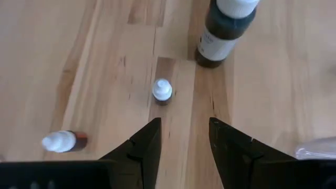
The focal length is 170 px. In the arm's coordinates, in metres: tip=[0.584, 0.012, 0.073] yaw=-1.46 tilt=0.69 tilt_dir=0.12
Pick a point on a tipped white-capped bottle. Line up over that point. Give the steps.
Tipped white-capped bottle: at (62, 141)
Going straight down, the gripper lands at: (181, 135)
Offset right in the image ≈ -0.098 m
Offset up in the image ≈ -0.009 m
Image right, in the arm's axes = (cos(yaw), sin(yaw)) = (cos(-1.46), sin(-1.46)) = (0.111, -0.994)
Image up, in the arm's axes = (-sin(yaw), cos(yaw)) = (0.994, 0.111)
Move = offset right × image right + offset up × image up = -0.098 × (0.111, -0.994) + (-0.009) × (0.994, 0.111) = (-0.020, 0.096) m
Target = tip + move = (0.584, 0.012) + (-0.020, 0.096) = (0.564, 0.108) m
Length of the move = √((-0.020)² + 0.096²) = 0.098 m
Lined up already (within 0.02 m)? 0.098 ≥ 0.02, so no
